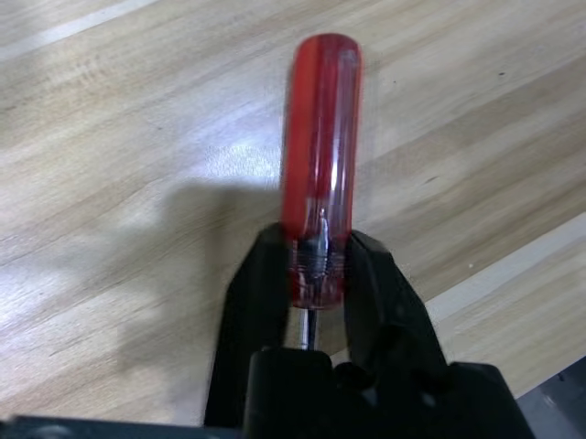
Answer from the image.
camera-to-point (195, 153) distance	12.6 centimetres
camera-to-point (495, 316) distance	13.8 centimetres
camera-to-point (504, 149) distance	13.9 centimetres
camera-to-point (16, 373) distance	11.9 centimetres
